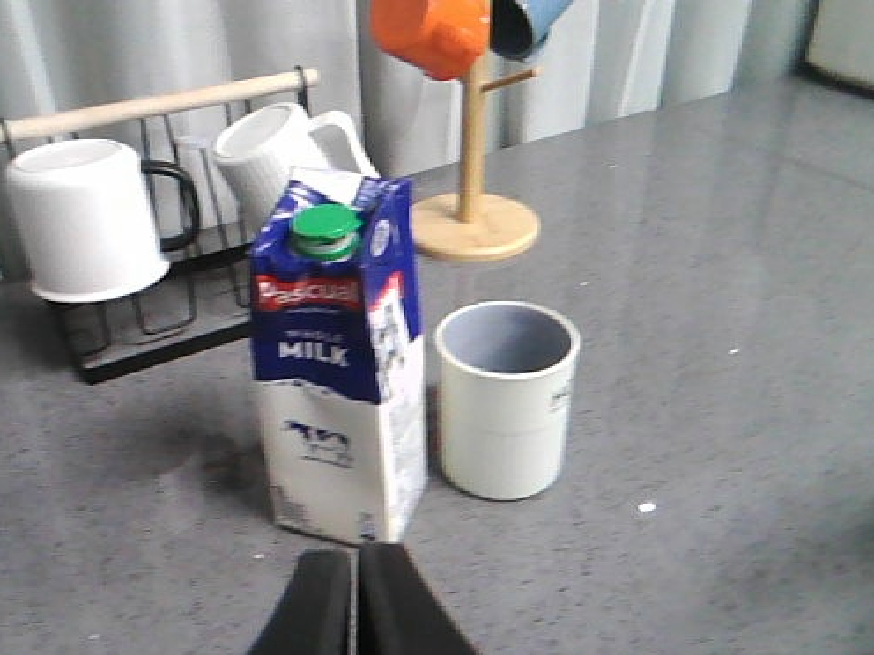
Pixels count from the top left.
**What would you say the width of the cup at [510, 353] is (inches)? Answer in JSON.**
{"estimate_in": 2.9}

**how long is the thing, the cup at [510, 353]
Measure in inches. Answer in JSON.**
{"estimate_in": 4.7}

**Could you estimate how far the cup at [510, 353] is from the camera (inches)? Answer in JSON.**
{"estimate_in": 21.3}

